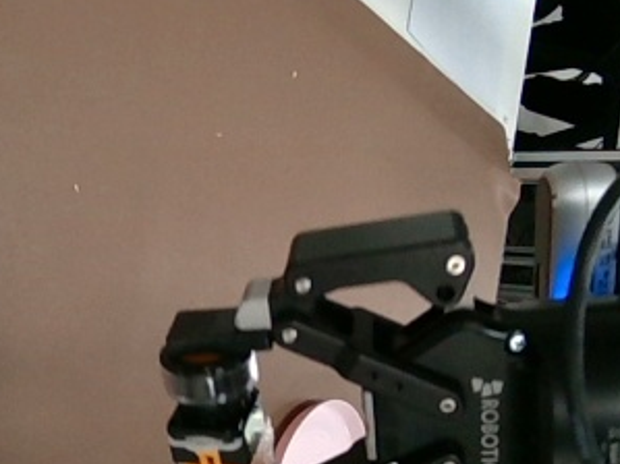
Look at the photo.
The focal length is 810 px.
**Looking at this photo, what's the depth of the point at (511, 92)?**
123.3 cm

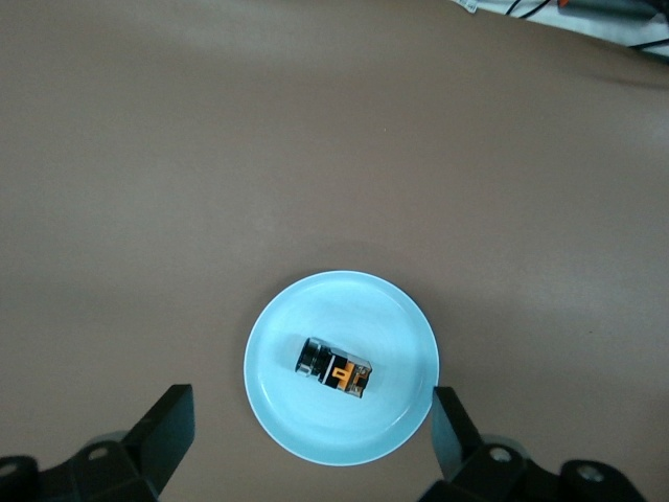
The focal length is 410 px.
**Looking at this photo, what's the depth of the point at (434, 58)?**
42.0 cm

